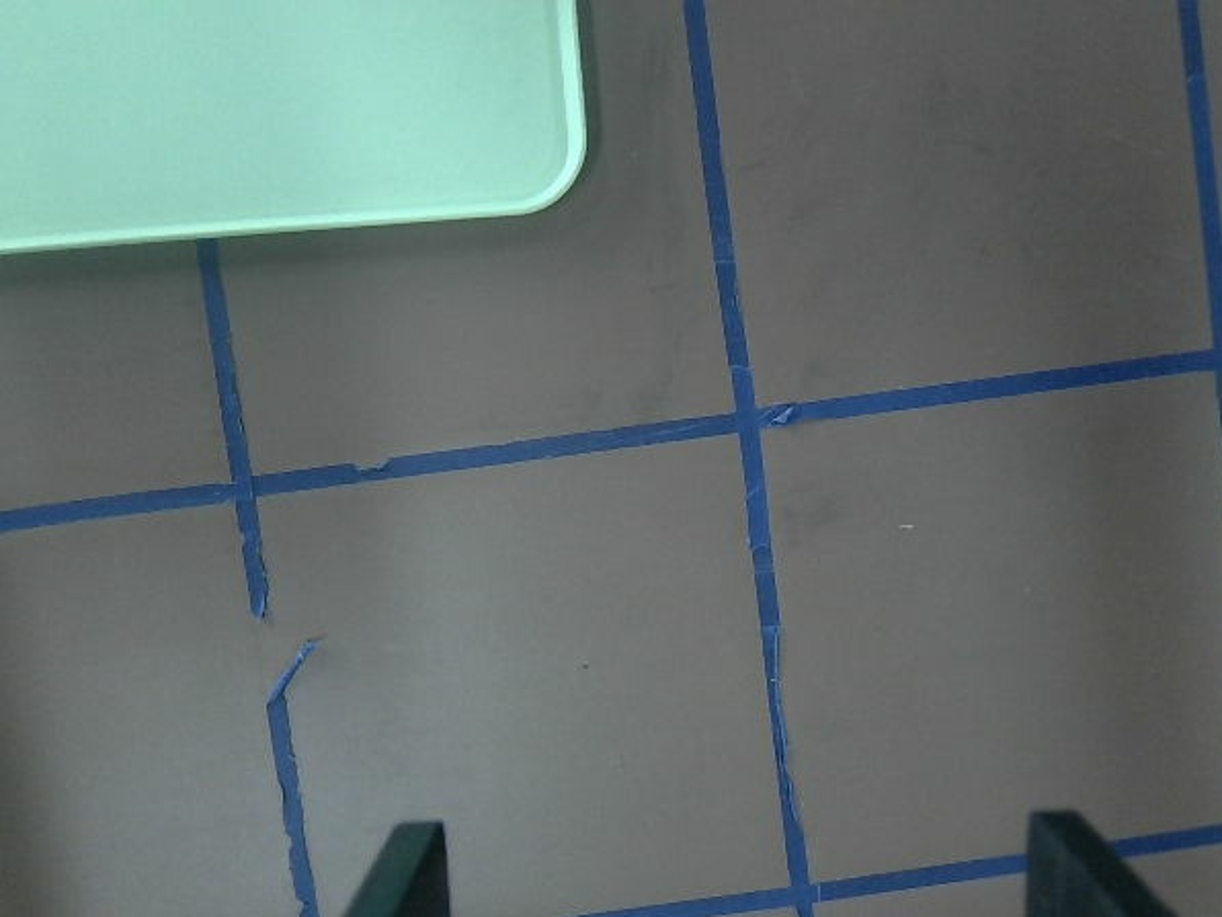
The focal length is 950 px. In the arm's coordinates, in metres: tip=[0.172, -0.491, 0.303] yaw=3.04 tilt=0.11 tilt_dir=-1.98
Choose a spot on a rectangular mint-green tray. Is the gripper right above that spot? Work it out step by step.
Rectangular mint-green tray: pixel (269, 105)
Going straight down, the gripper lands at: (671, 614)
Gap right in the picture ≈ -0.181 m
Gap up in the picture ≈ 0.244 m
Picture right, in the arm's axes = (cos(yaw), sin(yaw)) = (cos(3.04), sin(3.04)) = (-0.995, 0.101)
Picture up, in the arm's axes = (-sin(yaw), cos(yaw)) = (-0.101, -0.995)
Move = gap right * picture right + gap up * picture up = -0.181 * (-0.995, 0.101) + 0.244 * (-0.101, -0.995) = (0.155, -0.261) m
New position = tip + move = (0.172, -0.491) + (0.155, -0.261) = (0.327, -0.752) m
Distance to move = sqrt(0.155^2 + (-0.261)^2) = 0.304 m
Lined up (within 0.02 m)? 0.304 >= 0.02, so no
